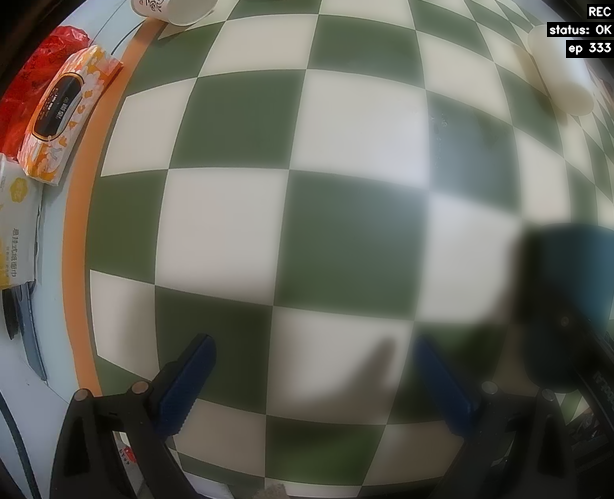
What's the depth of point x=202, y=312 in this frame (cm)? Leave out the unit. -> 13.2
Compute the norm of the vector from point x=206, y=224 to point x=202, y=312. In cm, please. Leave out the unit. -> 5.1
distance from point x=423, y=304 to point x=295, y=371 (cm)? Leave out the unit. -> 8.3
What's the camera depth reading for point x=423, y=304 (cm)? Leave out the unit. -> 12.5
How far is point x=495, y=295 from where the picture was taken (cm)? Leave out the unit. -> 12.1
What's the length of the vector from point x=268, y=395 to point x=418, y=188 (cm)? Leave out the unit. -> 15.1
